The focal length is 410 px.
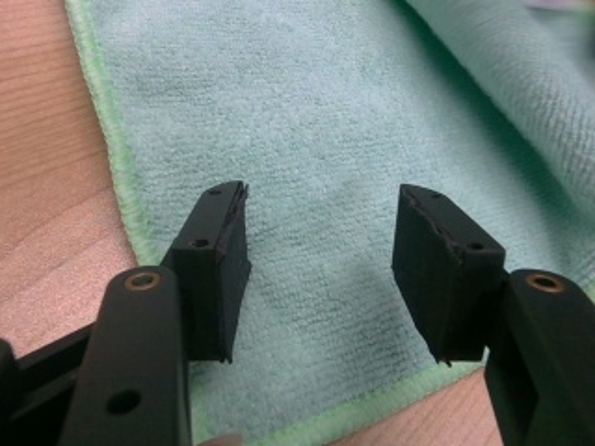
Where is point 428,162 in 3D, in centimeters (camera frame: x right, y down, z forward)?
(4.4, -2.0, 13.7)

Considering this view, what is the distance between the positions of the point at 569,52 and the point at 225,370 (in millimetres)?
168

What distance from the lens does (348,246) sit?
4.35 inches

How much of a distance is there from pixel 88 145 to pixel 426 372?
0.112m

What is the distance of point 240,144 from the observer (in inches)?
4.48

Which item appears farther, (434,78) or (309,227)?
(434,78)

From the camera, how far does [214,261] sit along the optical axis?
0.235ft

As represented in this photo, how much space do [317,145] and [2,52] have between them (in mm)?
92

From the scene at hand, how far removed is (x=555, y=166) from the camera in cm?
14.1

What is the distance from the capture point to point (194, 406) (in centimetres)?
8.5

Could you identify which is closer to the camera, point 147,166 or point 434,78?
point 147,166

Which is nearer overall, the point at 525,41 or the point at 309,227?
the point at 309,227

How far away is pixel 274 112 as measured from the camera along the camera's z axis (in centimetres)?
12.2

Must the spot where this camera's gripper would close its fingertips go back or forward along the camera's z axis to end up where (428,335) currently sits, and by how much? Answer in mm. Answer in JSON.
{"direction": "back", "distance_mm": 28}

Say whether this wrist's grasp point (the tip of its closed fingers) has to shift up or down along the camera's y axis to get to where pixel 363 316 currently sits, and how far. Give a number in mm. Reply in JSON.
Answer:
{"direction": "down", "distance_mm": 29}

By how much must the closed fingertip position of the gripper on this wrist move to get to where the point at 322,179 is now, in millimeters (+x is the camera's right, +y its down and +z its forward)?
(3, -8, 10)

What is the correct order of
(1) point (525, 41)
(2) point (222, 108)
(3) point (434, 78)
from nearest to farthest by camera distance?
(2) point (222, 108) < (1) point (525, 41) < (3) point (434, 78)

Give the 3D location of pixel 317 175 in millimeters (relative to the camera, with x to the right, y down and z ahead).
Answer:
(6, -14, 117)

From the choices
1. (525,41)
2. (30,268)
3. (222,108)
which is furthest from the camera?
(525,41)

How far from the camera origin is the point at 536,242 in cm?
13.4

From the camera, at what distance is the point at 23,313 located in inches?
3.53

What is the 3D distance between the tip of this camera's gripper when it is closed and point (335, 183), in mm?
15

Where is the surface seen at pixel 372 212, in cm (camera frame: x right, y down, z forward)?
(2.2, -0.3, 11.8)

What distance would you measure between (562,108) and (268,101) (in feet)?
0.328

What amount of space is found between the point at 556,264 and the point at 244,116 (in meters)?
0.111

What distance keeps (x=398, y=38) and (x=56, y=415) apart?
0.164m

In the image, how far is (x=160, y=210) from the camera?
0.099 meters
